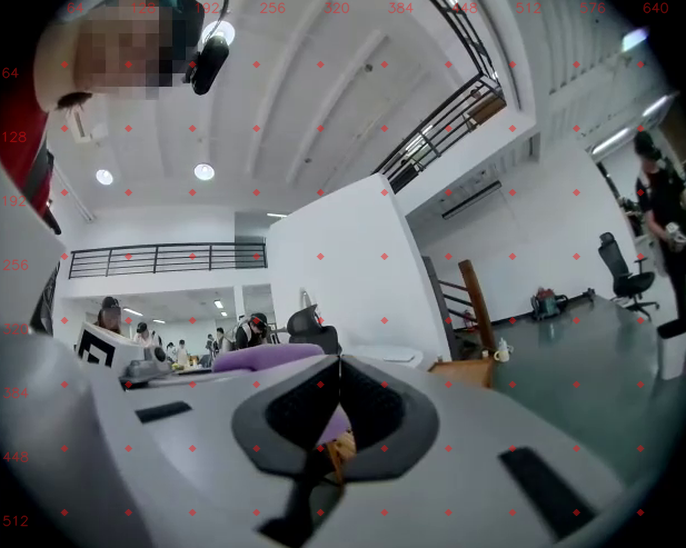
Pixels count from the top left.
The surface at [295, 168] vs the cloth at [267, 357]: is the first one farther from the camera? Yep.
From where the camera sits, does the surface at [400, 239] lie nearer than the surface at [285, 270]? Yep.
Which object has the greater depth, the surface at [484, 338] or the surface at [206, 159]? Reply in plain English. That would be the surface at [206, 159].
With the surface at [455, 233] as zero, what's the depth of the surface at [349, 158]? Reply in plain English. The surface at [349, 158] sits 1.89 meters further back.
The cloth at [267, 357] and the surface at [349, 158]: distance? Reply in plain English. Close to 5.90 meters.
